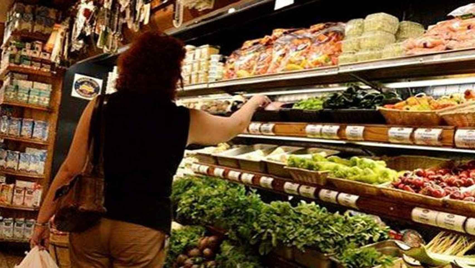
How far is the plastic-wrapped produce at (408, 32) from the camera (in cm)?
316.6
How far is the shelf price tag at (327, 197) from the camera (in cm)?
290.6
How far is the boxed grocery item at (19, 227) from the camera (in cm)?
703.9
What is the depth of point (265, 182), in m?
3.471
